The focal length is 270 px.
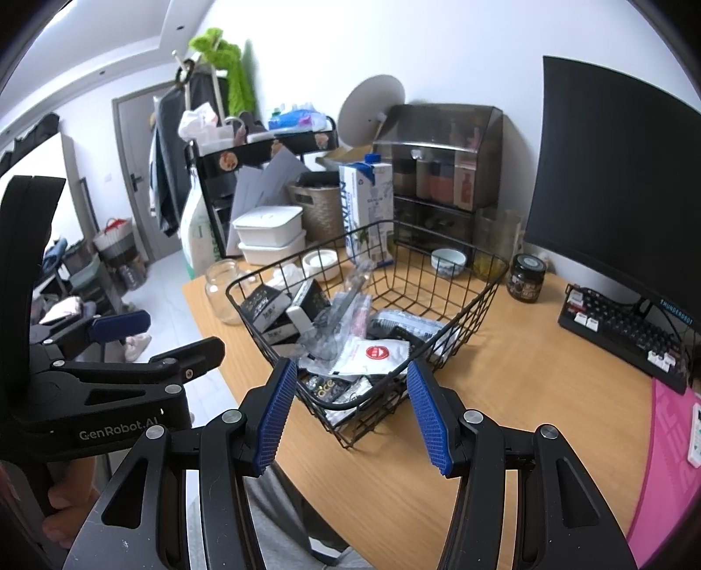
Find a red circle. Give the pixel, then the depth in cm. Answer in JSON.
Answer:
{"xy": [376, 353], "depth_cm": 23.6}

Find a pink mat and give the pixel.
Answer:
(665, 461)

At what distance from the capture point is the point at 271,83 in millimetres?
903

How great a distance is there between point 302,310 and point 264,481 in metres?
0.310

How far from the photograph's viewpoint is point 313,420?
0.895 ft

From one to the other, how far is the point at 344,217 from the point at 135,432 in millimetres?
486

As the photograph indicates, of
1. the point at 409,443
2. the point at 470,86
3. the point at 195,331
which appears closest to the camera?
the point at 409,443

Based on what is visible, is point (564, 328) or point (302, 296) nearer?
point (302, 296)

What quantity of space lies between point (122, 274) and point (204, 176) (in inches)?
99.28

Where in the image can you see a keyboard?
(626, 333)

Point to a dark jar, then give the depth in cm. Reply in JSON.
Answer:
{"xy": [525, 279], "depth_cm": 38.0}

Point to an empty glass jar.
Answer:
[221, 285]

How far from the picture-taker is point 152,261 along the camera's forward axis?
2640mm

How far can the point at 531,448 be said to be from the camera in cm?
6.1

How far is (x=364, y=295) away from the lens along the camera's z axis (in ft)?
1.115

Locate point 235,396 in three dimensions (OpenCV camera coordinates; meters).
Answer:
(-0.143, 0.127, 0.303)

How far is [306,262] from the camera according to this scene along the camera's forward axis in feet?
1.639

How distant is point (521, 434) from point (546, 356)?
323 mm

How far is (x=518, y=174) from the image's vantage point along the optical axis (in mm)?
446

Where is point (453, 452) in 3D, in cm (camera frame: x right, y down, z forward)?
(3.1, 4.7, 6.7)

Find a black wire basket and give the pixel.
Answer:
[477, 298]

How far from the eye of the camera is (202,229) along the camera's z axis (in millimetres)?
575

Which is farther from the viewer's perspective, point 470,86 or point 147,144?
point 147,144
